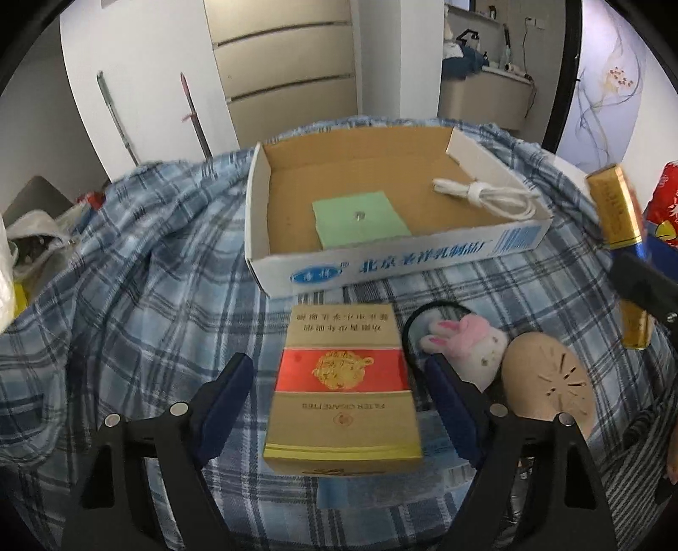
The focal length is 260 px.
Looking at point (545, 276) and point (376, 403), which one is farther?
point (545, 276)

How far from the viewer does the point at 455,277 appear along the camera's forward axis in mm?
179

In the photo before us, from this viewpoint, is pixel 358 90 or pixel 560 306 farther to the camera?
pixel 358 90

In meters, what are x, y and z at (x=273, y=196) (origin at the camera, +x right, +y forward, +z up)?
(-0.065, 0.244, 0.089)

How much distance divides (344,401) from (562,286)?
212 millimetres

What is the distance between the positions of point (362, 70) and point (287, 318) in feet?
5.43

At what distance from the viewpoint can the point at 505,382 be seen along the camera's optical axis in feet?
0.35

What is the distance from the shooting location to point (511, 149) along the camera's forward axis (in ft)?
0.83

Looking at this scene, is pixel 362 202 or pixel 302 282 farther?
pixel 362 202

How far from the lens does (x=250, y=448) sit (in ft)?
0.39

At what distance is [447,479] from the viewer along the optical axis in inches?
3.30

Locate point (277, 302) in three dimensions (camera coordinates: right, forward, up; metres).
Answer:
(-0.042, 0.174, -0.012)

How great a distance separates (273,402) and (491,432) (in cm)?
7.9

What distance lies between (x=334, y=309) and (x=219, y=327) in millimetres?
87

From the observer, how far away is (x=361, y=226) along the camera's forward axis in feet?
0.66

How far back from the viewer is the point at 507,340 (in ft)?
0.41

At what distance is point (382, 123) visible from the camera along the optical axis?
1.011 feet
